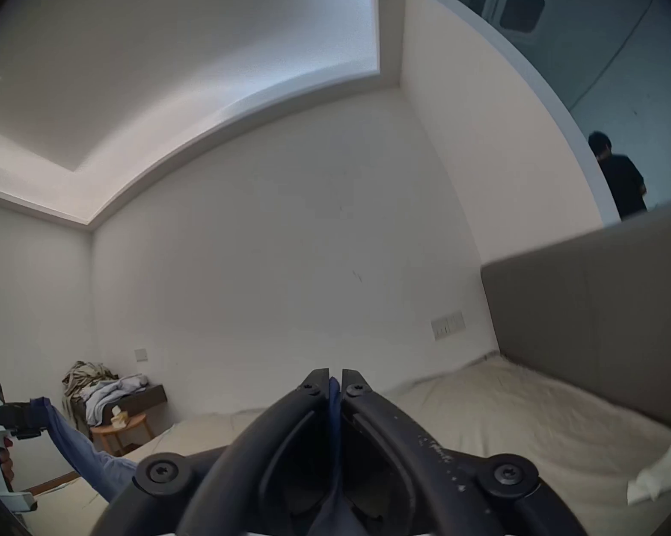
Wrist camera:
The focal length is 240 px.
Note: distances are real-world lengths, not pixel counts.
how far between the spot at pixel (231, 166) and the spot at pixel (249, 132)
Answer: Roughly 1.0 feet.
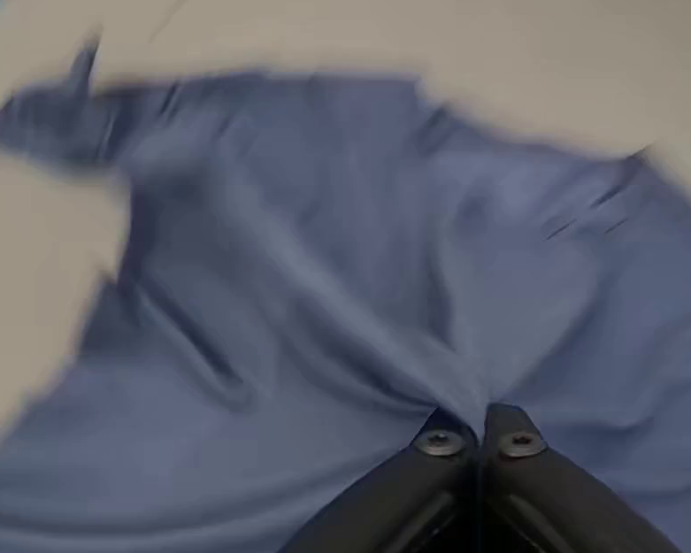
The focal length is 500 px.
how far between the spot at pixel (87, 220) and the spot at pixel (141, 282)
Answer: Roughly 0.2 feet.
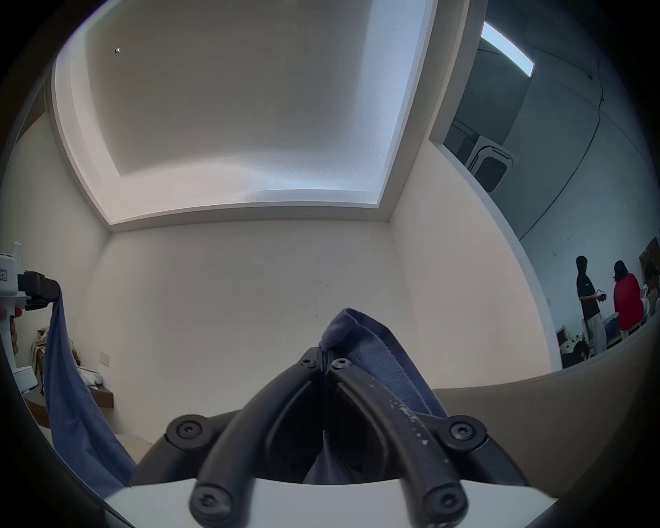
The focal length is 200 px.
how far between the spot at pixel (391, 213) and the spot at pixel (473, 133)
Answer: Roughly 7.0 feet.
